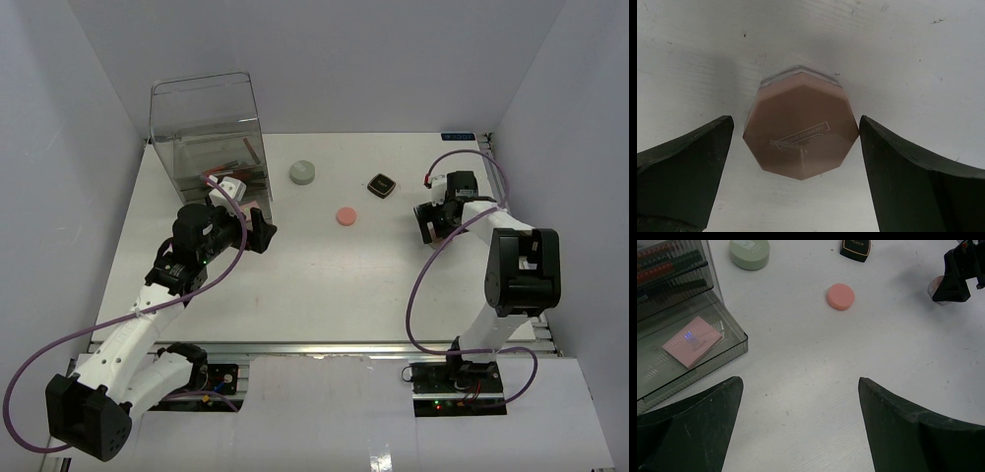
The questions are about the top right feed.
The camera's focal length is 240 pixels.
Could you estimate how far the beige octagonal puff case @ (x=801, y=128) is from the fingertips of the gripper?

I estimate 1.5 centimetres.

